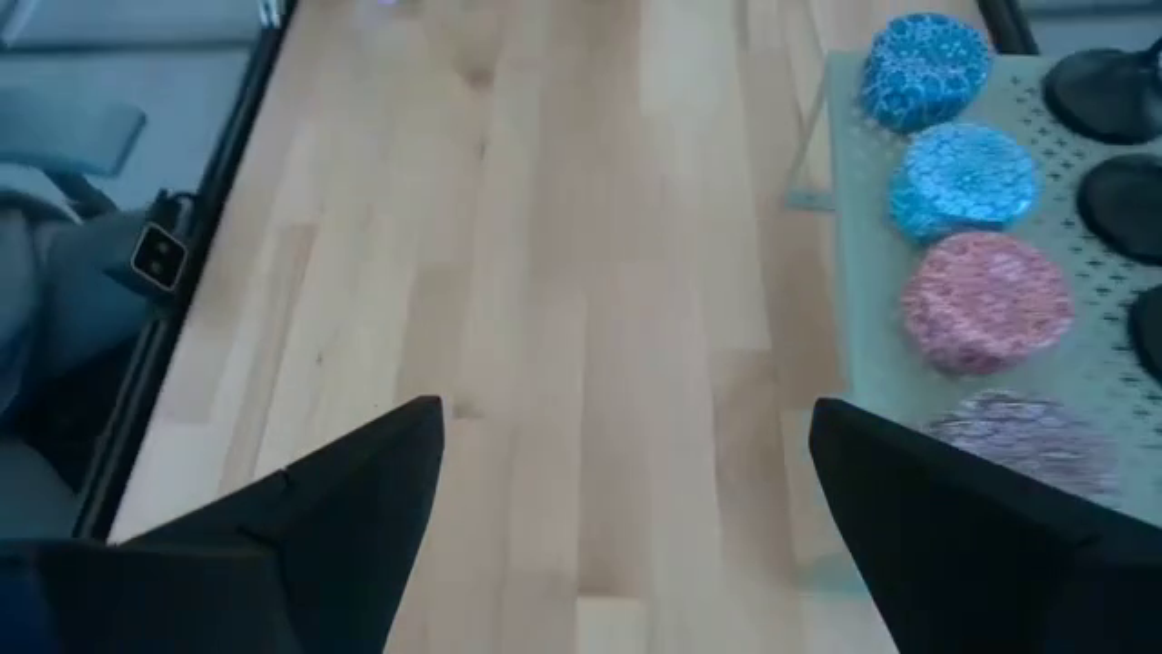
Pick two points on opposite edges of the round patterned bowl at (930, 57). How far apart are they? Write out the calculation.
Physical size ≈ 5.9 cm
Edges: (872, 48), (973, 98)
Size in the image = √((973 - 872)² + (98 - 48)²) = 113 px
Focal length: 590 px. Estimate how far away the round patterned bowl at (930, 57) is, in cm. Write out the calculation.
Distance from the camera = focal length × physical size / size in the image = 590 × 5.9 / 113 = 30.8 cm
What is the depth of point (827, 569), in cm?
37.2
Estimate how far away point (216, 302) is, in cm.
48.4
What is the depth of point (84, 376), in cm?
71.0
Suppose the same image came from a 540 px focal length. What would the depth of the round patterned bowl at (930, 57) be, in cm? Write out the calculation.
Distance from the camera = focal length × physical size / size in the image = 540 × 5.9 / 113 = 28.2 cm
